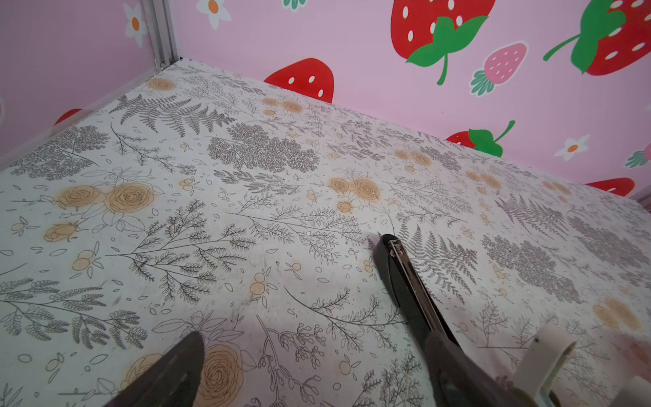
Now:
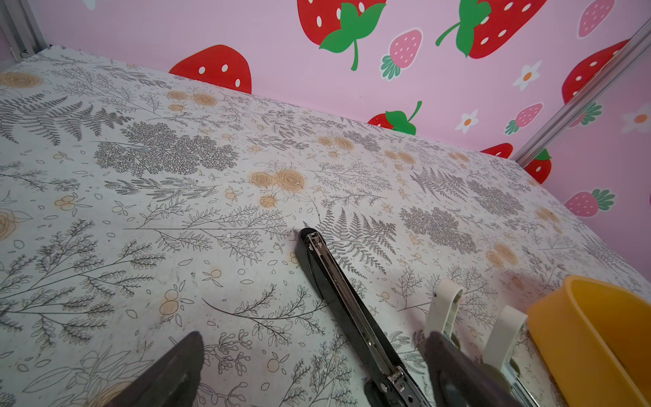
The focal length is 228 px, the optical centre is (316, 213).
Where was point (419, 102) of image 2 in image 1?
[512, 121]
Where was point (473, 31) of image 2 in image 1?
[597, 44]
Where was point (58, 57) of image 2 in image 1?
[187, 67]
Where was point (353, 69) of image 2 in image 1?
[439, 84]
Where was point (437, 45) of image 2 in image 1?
[546, 60]
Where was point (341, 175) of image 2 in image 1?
[418, 190]
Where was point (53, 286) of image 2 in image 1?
[175, 250]
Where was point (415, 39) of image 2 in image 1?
[518, 53]
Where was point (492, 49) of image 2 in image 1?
[620, 65]
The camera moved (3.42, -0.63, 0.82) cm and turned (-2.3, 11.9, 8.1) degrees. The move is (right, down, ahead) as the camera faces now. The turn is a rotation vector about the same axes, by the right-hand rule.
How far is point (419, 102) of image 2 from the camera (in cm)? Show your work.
Same point in image 1: (512, 121)
Lens distortion: small, but non-square pixels can throw off triangulation
Depth by eye: about 56.8 cm
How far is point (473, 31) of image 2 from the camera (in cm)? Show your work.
Same point in image 1: (597, 44)
Lens distortion: small, but non-square pixels can throw off triangulation
Depth by eye: about 47.8 cm
